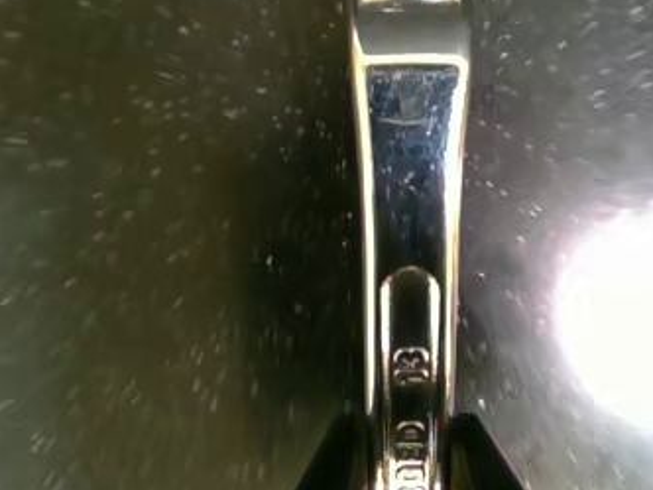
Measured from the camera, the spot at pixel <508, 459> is 11.3 centimetres away.
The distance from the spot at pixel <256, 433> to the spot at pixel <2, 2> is 8.3 centimetres.
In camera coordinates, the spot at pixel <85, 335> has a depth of 11.6 centimetres.
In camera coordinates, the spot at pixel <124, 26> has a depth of 10.4 centimetres.
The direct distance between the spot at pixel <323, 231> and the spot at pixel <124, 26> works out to 4.6 centimetres.
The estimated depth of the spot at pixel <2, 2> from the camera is 10.6 centimetres.
